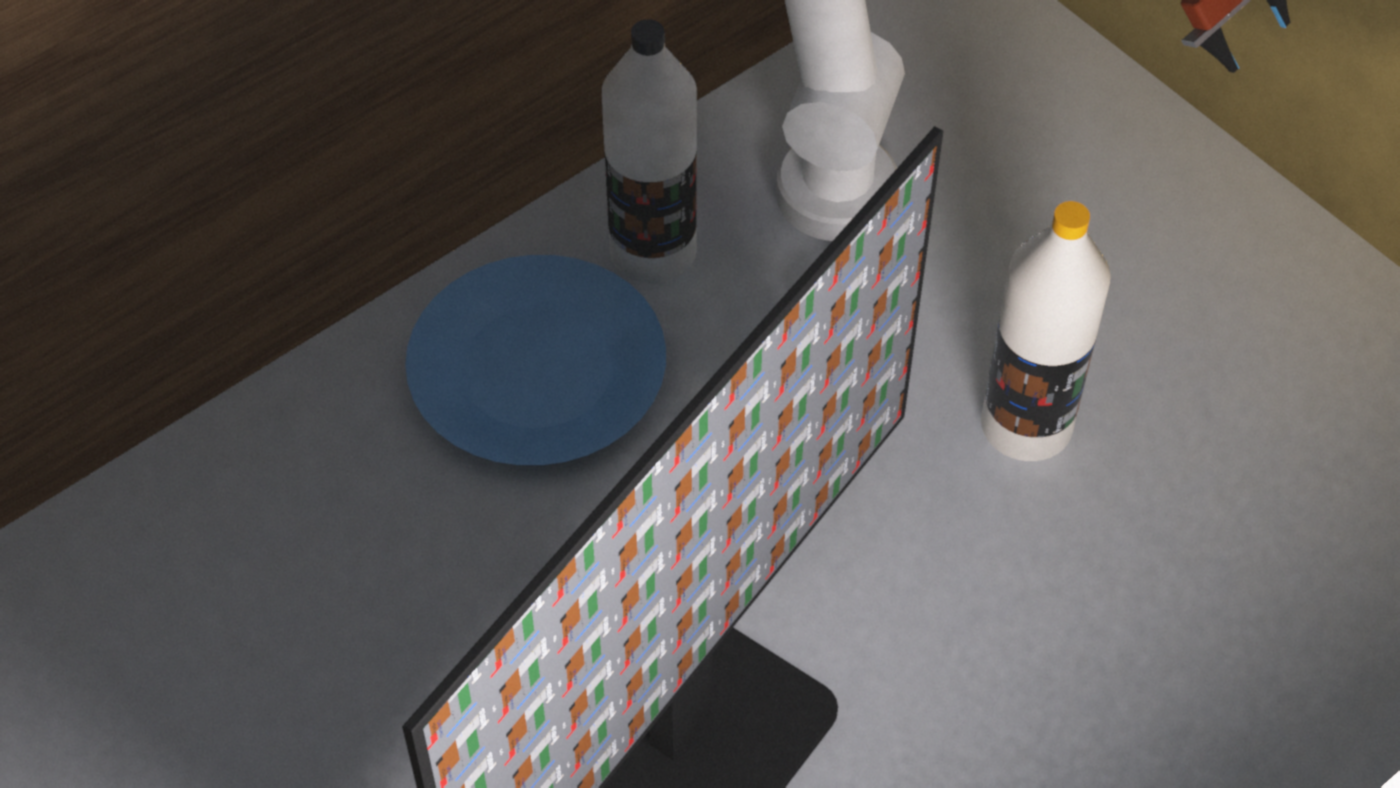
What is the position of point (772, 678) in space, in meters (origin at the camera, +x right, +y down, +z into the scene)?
(0.064, 0.250, 1.956)

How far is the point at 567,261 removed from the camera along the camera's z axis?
2.211 meters

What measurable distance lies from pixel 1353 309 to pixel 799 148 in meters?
0.574

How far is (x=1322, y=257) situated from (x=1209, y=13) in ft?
1.426

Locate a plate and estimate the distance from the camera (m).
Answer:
[535,359], 2.162 m

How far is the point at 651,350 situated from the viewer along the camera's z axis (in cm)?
215.2

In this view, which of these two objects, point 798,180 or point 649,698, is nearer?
point 649,698

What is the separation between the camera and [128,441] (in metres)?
2.411

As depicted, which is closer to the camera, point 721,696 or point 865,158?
point 721,696

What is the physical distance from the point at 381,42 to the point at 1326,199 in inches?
38.44

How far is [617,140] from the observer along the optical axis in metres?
2.063

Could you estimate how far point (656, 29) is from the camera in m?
1.993

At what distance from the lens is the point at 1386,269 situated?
223.3 centimetres

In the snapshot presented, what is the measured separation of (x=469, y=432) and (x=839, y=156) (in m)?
0.446

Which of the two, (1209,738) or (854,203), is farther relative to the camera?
(854,203)

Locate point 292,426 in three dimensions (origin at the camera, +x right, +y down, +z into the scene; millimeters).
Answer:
(-389, 31, 2121)

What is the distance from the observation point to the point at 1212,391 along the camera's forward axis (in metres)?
2.146

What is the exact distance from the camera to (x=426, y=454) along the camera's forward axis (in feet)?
6.898
